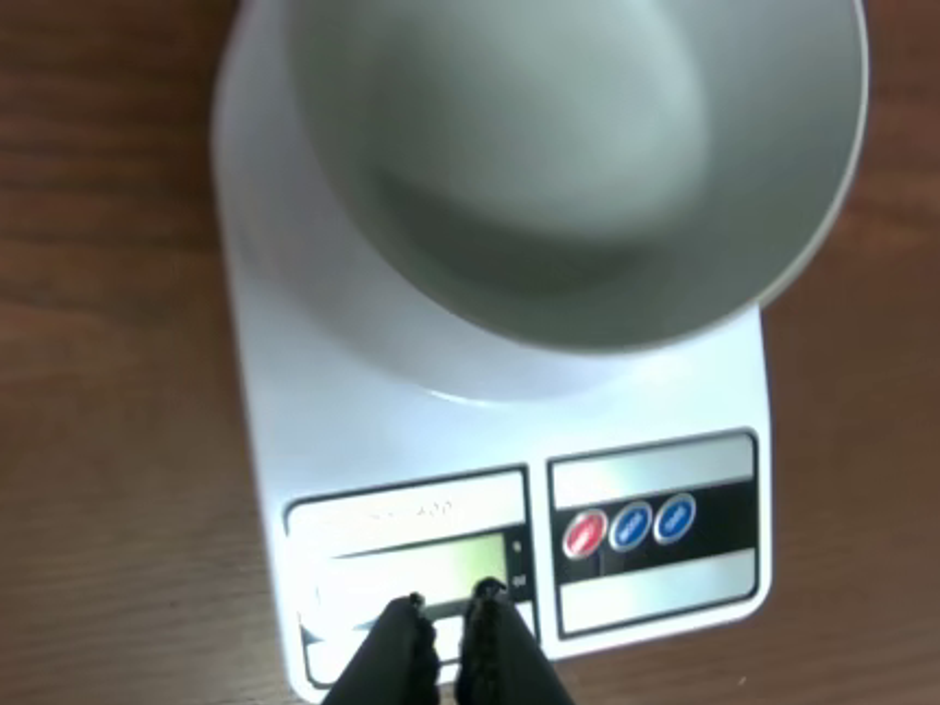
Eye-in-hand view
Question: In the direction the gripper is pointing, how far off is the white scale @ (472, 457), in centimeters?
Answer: 9.7 centimeters

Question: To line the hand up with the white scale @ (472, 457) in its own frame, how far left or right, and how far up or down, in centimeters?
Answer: right 0.6 centimeters and down 3.0 centimeters

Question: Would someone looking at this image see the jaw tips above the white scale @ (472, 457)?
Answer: no

